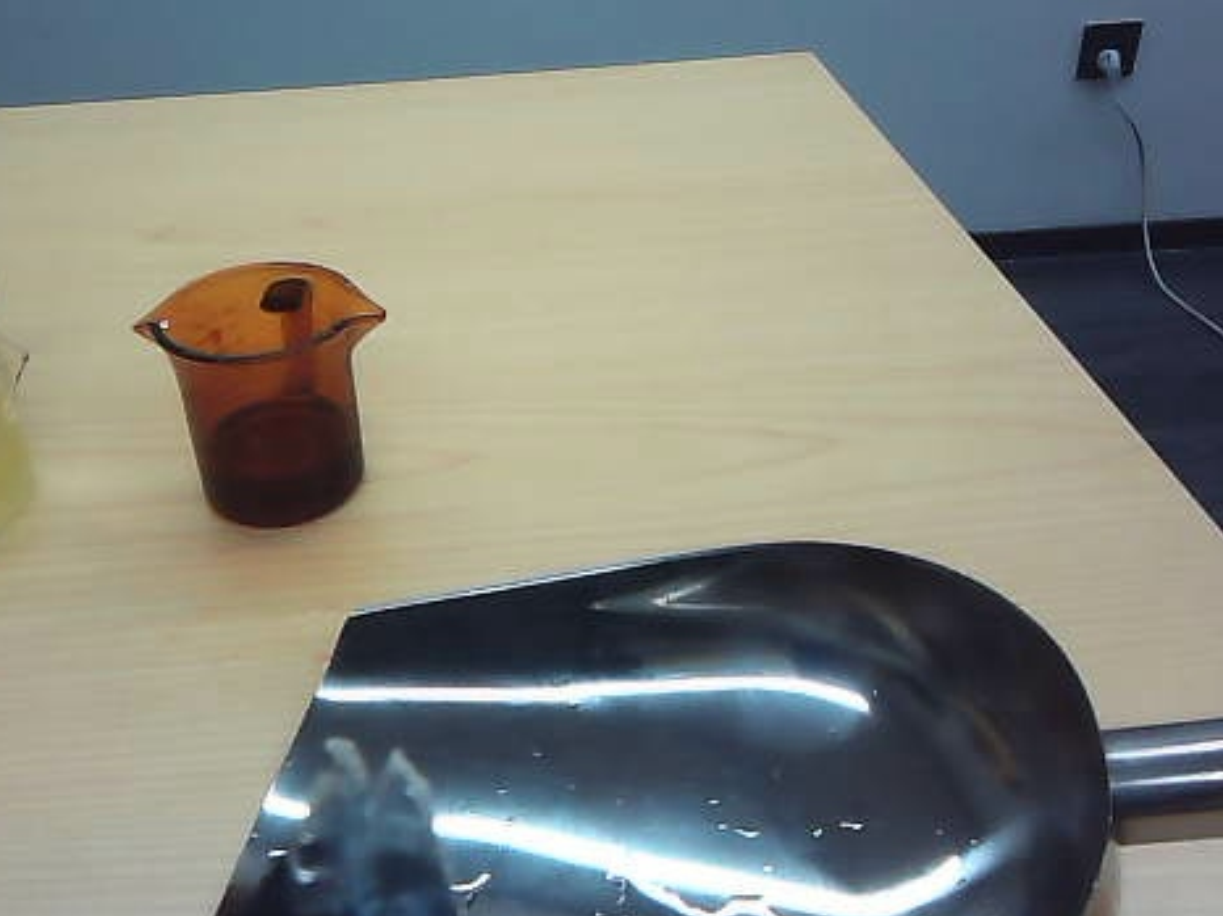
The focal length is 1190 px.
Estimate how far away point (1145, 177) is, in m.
2.07
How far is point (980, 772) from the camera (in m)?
0.22
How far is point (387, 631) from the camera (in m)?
0.28
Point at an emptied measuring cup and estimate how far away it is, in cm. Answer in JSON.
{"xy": [279, 358], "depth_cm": 32.5}
